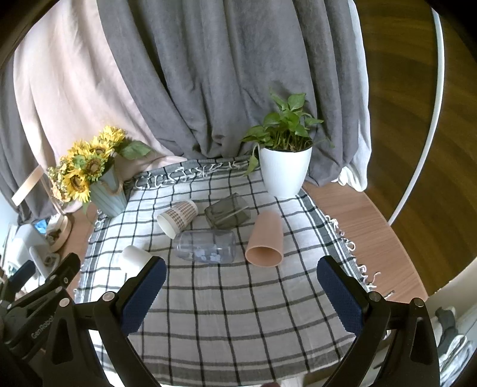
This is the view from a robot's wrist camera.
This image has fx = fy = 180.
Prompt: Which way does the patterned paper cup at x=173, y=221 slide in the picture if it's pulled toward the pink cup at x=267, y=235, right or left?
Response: right

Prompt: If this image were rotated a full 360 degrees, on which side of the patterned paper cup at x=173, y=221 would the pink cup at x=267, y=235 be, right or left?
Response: right

